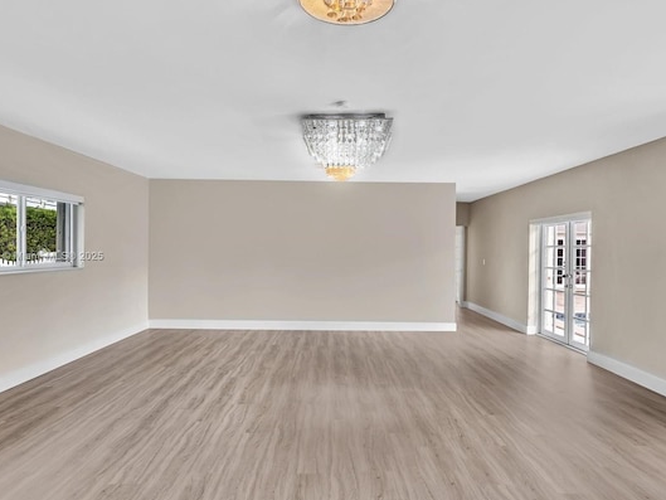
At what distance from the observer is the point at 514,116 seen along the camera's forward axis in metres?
3.46

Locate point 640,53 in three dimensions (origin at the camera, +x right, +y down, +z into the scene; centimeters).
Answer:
(175, -112, 232)

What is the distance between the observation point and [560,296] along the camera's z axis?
6166 millimetres

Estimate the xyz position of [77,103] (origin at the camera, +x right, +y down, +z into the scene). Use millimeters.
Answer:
(-2009, -1149, 3335)

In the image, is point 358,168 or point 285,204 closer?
point 358,168

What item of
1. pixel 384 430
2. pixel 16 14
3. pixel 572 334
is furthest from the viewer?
pixel 572 334

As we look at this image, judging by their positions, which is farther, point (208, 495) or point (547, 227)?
point (547, 227)

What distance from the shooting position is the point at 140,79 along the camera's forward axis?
2830mm

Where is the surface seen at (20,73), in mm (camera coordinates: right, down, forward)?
(-2028, -1145, 2769)

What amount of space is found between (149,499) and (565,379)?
4.10 metres

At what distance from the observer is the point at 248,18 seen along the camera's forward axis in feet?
6.81

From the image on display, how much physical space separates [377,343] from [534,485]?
3.74 metres

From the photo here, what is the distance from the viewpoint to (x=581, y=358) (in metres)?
5.25

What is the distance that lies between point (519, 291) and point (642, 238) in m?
2.93

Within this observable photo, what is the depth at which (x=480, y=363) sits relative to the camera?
16.5 feet

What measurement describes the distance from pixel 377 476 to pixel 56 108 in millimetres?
3720

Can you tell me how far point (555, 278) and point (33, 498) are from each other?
6.55 metres

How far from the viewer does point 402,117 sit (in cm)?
355

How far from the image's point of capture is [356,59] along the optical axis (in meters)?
2.50

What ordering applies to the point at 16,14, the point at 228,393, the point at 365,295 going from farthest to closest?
the point at 365,295, the point at 228,393, the point at 16,14

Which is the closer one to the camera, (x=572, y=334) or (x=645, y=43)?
(x=645, y=43)

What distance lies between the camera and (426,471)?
101 inches

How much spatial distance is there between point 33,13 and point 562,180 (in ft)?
19.9
